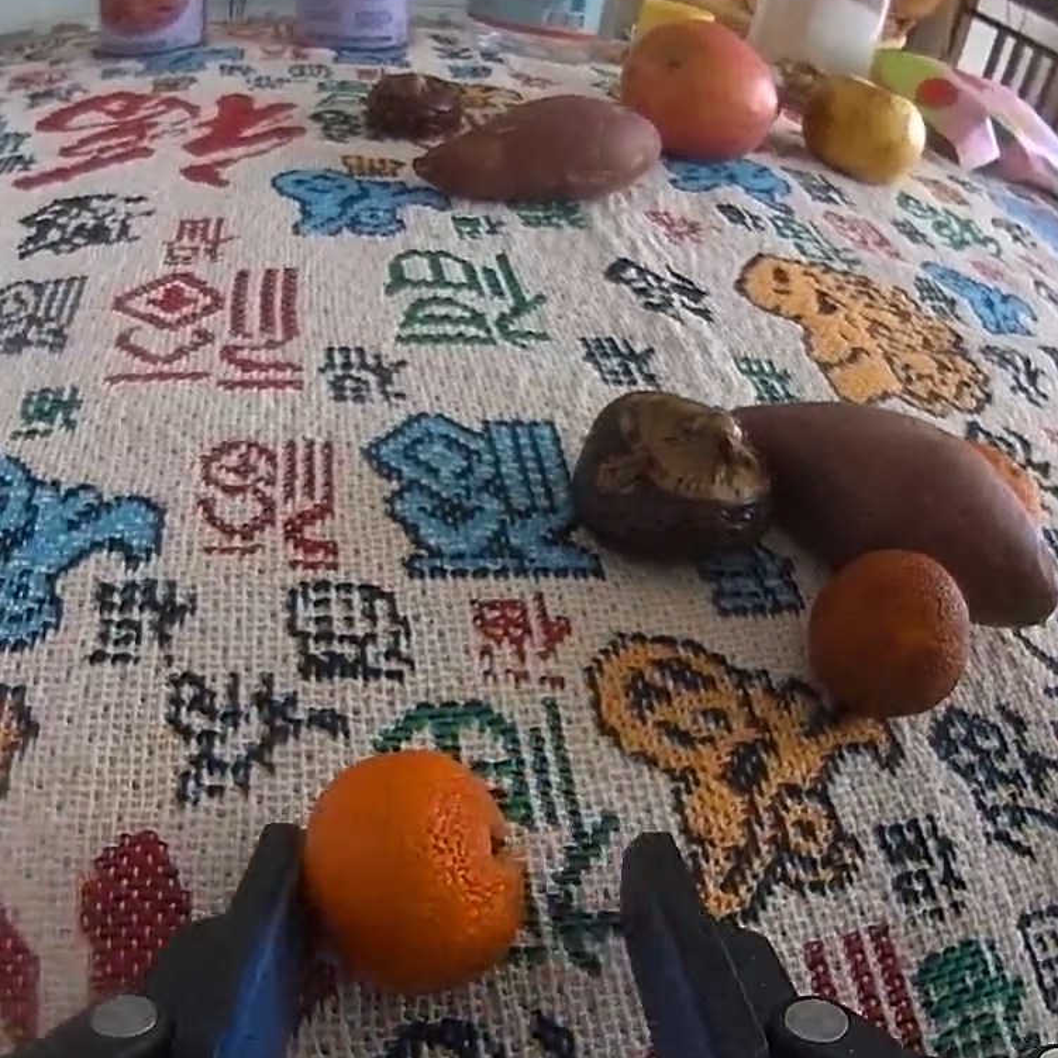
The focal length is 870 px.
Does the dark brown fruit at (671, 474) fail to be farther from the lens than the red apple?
yes
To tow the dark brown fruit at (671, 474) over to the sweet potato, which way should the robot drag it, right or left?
right
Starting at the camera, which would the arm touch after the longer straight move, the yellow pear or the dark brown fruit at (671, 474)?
the yellow pear
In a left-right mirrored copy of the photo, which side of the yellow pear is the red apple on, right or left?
right
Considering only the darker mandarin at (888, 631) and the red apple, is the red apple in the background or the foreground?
the background
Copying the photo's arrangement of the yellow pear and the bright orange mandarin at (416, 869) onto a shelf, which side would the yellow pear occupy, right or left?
right
